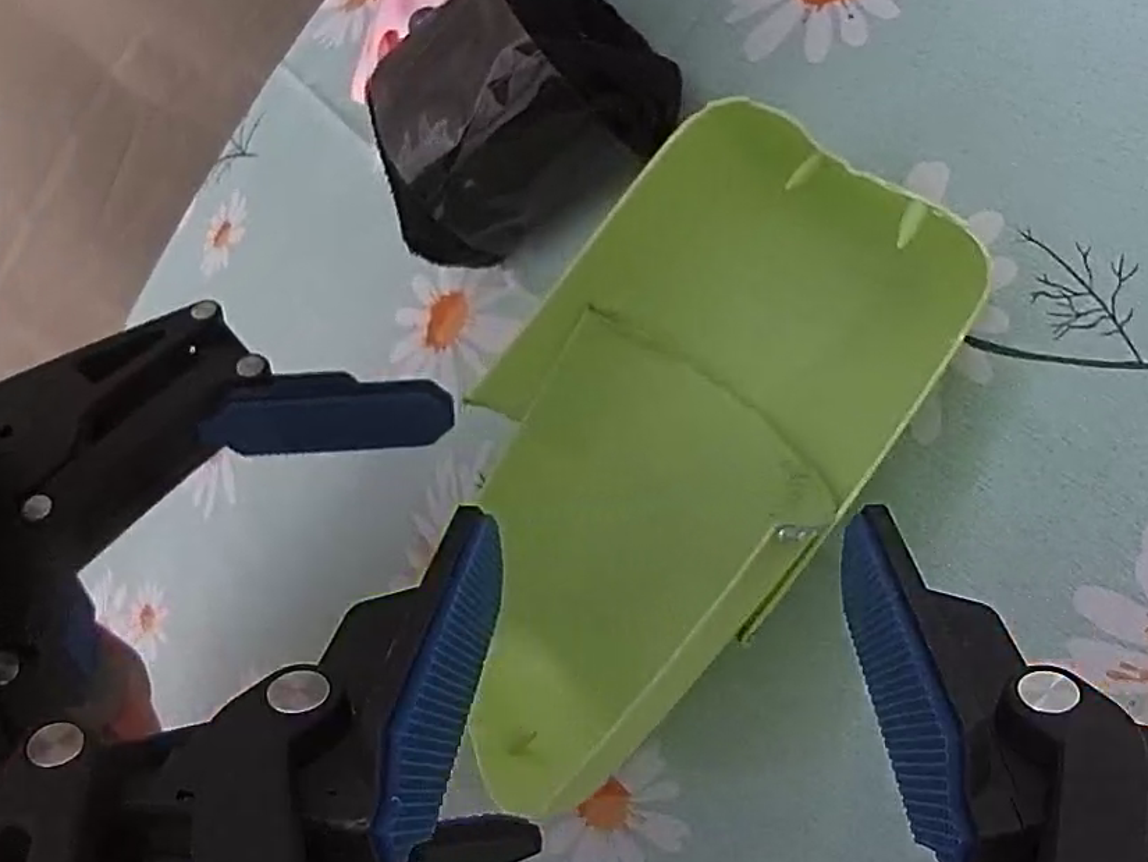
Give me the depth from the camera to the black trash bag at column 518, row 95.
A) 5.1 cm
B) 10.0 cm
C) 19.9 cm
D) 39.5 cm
C
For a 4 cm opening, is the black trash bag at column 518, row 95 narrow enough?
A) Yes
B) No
B
